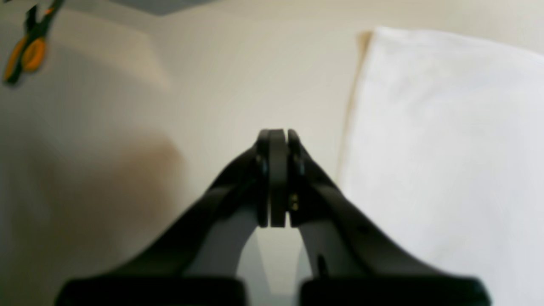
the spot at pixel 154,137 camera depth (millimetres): 259
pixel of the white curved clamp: Not in frame.
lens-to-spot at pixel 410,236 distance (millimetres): 181
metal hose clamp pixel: Metal hose clamp not found.
